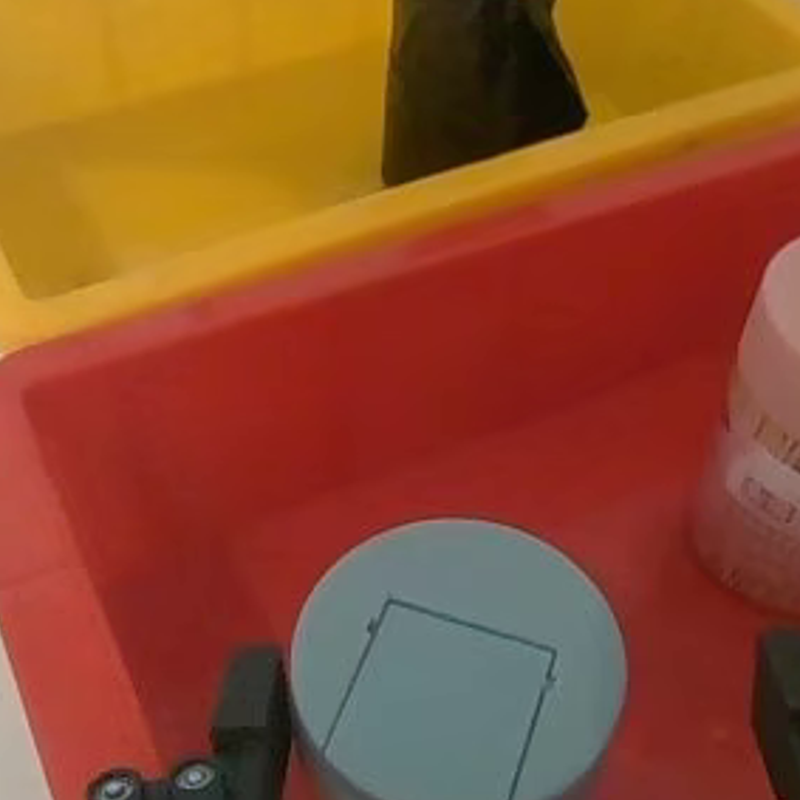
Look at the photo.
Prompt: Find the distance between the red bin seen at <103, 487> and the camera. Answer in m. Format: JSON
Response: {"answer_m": 0.235}

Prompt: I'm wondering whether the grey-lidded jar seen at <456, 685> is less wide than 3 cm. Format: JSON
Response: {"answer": false}

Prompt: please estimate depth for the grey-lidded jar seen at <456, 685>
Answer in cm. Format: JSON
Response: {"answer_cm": 16.6}

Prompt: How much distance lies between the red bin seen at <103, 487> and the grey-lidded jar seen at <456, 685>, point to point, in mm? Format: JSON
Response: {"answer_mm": 106}

